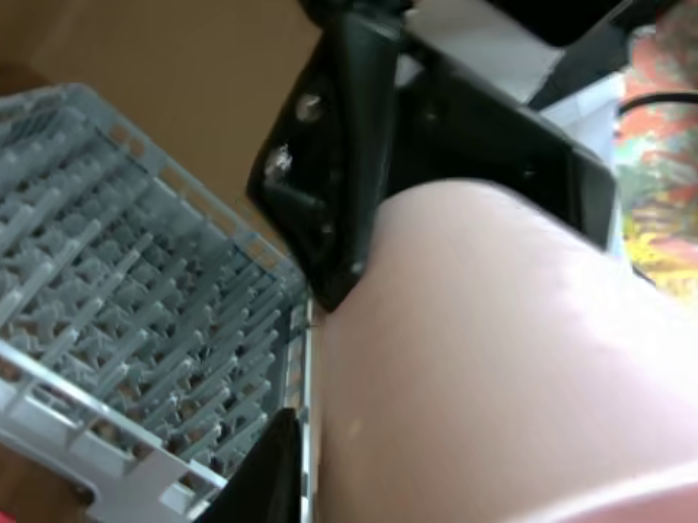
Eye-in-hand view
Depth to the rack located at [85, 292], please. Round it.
About 21 in from the camera.
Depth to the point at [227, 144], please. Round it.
About 35 in from the camera.
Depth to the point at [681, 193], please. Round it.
About 121 in from the camera.
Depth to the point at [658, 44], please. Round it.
About 104 in from the camera.
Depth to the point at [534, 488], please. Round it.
About 2 in from the camera.
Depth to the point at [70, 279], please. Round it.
About 20 in from the camera.
